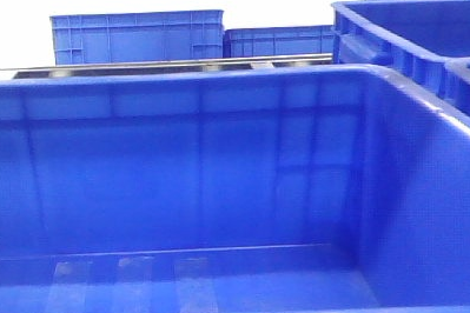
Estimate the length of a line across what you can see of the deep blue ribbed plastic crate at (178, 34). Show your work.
True size ≈ 35.4 cm
Edge pixels: (53, 40), (222, 34)
Size in the image = √((222 - 53)² + (40 - 34)²) = 169 px
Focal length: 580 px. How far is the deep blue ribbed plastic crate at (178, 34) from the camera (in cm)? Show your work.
Distance = focal length × true size / size in the image = 580 × 35.4 / 169 = 121.5 cm
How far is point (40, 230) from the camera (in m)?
0.487
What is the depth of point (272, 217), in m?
0.484
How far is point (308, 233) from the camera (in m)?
0.492
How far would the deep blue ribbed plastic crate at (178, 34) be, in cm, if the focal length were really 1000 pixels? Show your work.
Distance = focal length × true size / size in the image = 1000 × 35.4 / 169 = 209.5 cm
